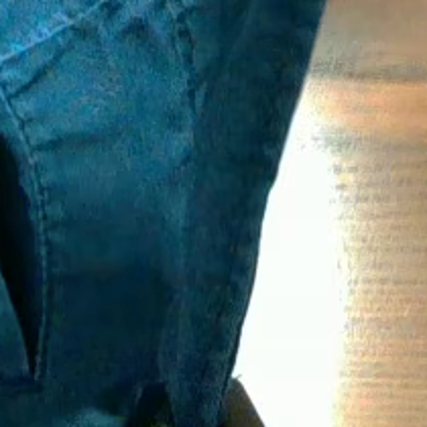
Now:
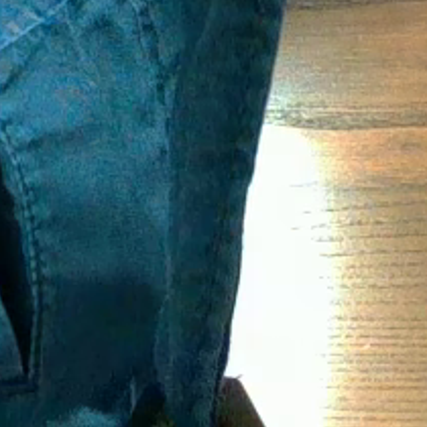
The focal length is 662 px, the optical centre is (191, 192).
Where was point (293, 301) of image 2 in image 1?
[333, 264]
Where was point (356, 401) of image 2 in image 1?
[389, 368]
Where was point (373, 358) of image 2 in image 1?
[410, 323]
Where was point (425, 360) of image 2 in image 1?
out of view
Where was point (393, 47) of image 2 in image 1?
out of view
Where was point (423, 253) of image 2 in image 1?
out of view
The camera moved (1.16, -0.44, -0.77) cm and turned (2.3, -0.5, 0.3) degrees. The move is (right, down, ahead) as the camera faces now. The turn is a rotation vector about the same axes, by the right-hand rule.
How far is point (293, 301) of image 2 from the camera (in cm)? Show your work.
Same point in image 1: (333, 264)
Lens distortion: small
Corrected for the turn = (333, 264) rotated by (-2.3, 0.5, -0.3) degrees = (340, 290)
Parallax in x = 340 − 293 = 47 px
Pixels from centre = 340 − 191 = 149 px
Depth = (focal length × move right − pixels from centre × move ahead) / parallax = (662 × 1.16 − 149 × (-0.77)) / 47 = (767.92 − (-114.73)) / 47 = 882.65 / 47 = 18.8 cm
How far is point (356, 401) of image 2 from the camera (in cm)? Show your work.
Same point in image 1: (389, 368)
Lens distortion: small
Corrected for the turn = (389, 368) rotated by (-2.3, 0.5, -0.3) degrees = (399, 396)
Parallax in x = 399 − 356 = 43 px
Pixels from centre = 399 − 191 = 208 px
Depth = (focal length × move right − pixels from centre × move ahead) / parallax = (662 × 1.16 − 208 × (-0.77)) / 43 = (767.92 − (-160.16)) / 43 = 928.08 / 43 = 21.6 cm
